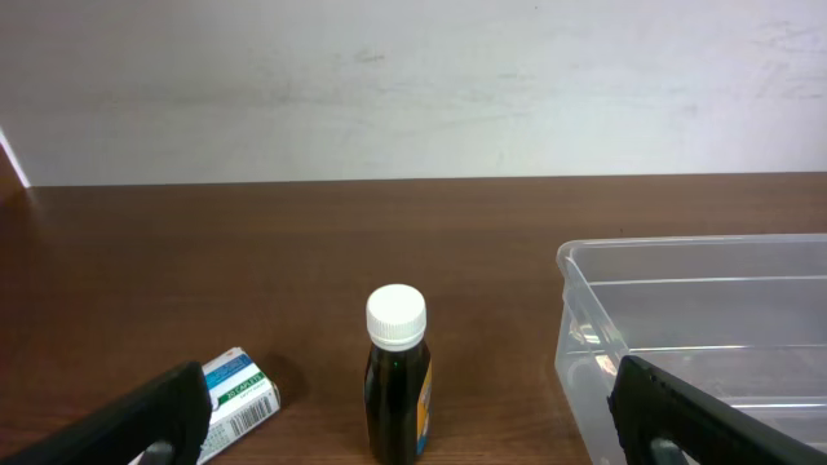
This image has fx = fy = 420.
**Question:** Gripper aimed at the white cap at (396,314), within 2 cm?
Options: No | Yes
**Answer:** No

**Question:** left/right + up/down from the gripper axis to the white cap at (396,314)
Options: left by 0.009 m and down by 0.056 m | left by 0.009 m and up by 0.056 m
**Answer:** left by 0.009 m and down by 0.056 m

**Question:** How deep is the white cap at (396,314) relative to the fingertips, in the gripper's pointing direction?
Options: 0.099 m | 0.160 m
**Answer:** 0.099 m

